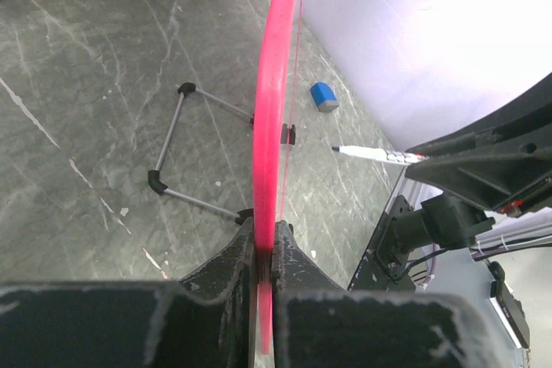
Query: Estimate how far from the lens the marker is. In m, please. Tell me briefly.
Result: 0.248m.
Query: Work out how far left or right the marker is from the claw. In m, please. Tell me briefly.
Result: It's 0.086m to the right.
